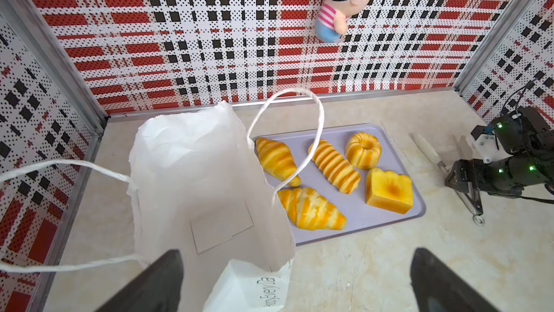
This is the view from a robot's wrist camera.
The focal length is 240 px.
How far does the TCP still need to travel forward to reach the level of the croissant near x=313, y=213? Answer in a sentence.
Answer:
Moving straight along its axis, the tool tip reaches the level of the croissant near x=313, y=213 after 0.28 metres.
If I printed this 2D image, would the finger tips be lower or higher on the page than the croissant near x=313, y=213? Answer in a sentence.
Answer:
The finger tips are lower in the 2D image.
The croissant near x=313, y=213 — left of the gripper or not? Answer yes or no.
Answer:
No.
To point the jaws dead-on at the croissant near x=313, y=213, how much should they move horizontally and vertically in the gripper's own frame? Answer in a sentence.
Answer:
The sideways and vertical offset from the gripper's axis to the croissant near x=313, y=213 is 0.04 metres to the right and 0.26 metres down.
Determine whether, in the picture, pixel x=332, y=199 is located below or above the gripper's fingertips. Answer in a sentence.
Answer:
Pixel x=332, y=199 appears above the gripper's fingertips in the picture.
